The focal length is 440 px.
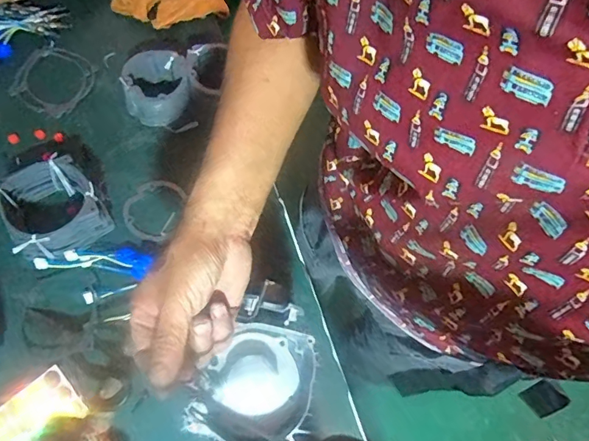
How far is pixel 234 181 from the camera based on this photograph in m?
0.366

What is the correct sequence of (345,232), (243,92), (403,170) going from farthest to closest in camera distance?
(345,232) > (243,92) > (403,170)

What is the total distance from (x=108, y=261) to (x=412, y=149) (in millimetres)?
517

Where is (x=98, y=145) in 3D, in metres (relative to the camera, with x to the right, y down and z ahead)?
(-0.322, -0.125, 0.697)

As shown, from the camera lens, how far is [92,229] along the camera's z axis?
24.08 inches

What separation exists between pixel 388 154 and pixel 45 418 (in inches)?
21.92

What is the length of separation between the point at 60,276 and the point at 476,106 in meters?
0.600

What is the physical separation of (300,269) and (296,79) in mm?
368

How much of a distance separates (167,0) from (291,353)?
0.650 metres

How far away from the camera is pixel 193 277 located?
0.339 metres

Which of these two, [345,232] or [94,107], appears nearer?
[345,232]

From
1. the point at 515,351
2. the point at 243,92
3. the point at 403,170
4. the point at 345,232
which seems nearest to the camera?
the point at 403,170

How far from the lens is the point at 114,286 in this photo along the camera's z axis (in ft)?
2.028

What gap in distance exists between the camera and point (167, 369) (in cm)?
32.4

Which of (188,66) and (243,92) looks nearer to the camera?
(243,92)

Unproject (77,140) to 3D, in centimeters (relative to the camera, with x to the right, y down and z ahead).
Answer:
(-35.5, -13.2, 69.1)

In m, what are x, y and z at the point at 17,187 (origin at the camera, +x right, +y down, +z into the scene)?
(-0.392, -0.047, 0.599)

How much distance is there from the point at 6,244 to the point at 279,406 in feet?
1.514

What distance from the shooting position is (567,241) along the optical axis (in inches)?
8.92

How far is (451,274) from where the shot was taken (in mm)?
322

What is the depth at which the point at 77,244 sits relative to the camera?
61.9cm

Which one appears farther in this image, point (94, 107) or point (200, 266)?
point (94, 107)

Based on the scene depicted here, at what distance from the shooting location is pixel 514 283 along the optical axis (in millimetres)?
287
